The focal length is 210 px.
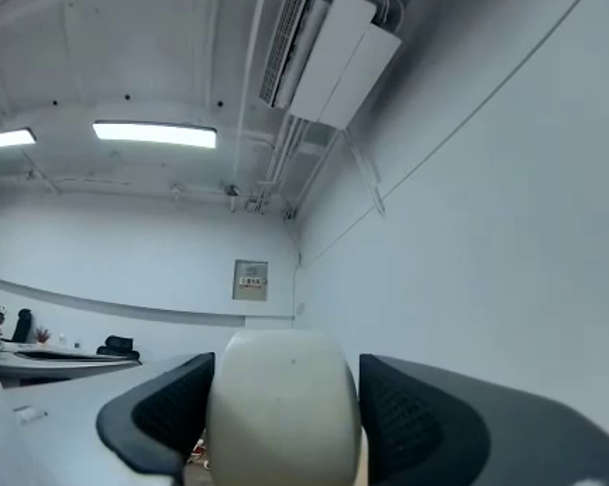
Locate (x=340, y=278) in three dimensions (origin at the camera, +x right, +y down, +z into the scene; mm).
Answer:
(316, 306, 1840)

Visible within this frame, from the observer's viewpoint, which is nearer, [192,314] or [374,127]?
[374,127]

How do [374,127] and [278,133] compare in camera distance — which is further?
[278,133]

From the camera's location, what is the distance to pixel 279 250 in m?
2.88

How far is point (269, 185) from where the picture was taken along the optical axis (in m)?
2.52

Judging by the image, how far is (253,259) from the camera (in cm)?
270.6

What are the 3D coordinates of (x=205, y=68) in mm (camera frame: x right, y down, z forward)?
(-804, -1491, 1417)

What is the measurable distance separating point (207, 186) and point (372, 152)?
1.97m

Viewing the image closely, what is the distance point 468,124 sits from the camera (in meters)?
0.83

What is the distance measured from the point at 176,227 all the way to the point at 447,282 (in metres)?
2.88

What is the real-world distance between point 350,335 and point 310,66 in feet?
6.31

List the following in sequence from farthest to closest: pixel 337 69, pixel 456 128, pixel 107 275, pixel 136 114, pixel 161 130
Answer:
pixel 107 275
pixel 136 114
pixel 161 130
pixel 337 69
pixel 456 128

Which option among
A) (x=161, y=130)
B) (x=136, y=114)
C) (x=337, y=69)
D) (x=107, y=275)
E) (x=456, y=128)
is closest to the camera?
(x=456, y=128)

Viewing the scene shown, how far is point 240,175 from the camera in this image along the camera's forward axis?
8.301 feet

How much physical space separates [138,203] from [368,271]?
2996 mm

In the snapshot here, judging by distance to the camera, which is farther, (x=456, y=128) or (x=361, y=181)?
(x=361, y=181)

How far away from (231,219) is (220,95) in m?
1.57

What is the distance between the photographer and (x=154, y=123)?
136.2 centimetres

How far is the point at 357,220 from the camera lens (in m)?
1.71

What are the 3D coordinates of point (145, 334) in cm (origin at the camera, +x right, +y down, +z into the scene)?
(-184.6, 106.1, 198.6)

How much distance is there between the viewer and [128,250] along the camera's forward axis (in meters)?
2.20

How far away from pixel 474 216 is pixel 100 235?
11.980 feet

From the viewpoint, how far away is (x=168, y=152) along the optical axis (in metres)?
2.08
